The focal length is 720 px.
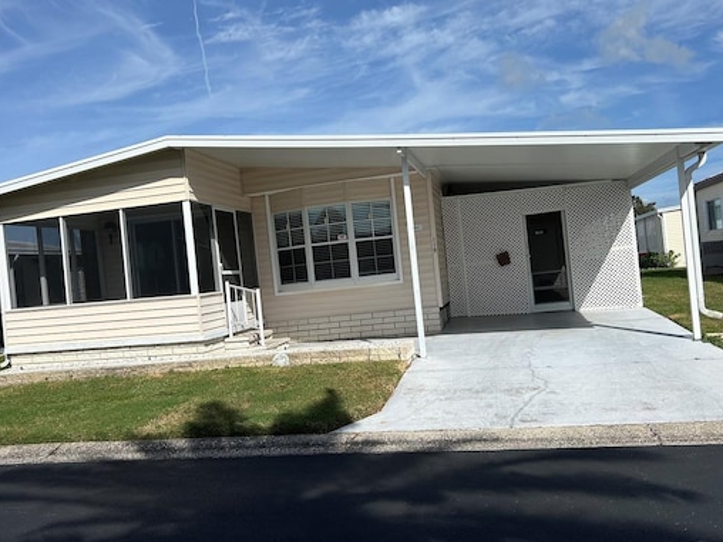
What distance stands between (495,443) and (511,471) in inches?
28.4

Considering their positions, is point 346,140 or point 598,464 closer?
point 598,464

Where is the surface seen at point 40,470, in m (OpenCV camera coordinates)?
(-2.90, 1.80, 6.43)

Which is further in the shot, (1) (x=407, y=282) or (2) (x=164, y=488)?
(1) (x=407, y=282)

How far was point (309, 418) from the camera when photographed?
6.92 m

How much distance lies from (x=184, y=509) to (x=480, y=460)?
2261 millimetres

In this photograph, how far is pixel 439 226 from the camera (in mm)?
14505

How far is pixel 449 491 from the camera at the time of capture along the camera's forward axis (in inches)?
194

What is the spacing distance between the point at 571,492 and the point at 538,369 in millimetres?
4136

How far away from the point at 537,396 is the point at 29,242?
29.0 ft

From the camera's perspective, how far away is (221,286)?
11.6 metres

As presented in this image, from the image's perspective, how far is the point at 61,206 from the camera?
11548 mm

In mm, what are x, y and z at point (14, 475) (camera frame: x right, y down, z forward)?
(-3073, 1817, 6287)

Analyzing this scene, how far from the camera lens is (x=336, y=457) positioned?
19.9 feet

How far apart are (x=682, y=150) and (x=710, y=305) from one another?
529cm

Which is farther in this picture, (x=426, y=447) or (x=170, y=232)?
(x=170, y=232)

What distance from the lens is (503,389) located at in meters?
7.81

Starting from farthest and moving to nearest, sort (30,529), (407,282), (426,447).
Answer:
(407,282)
(426,447)
(30,529)

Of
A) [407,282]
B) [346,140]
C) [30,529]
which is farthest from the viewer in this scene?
[407,282]

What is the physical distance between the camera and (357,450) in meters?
6.22

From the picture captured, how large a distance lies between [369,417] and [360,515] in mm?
2493

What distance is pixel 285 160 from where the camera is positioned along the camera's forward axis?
11859 millimetres

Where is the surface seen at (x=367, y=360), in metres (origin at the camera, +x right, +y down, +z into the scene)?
(0.09, 1.22, 9.85)
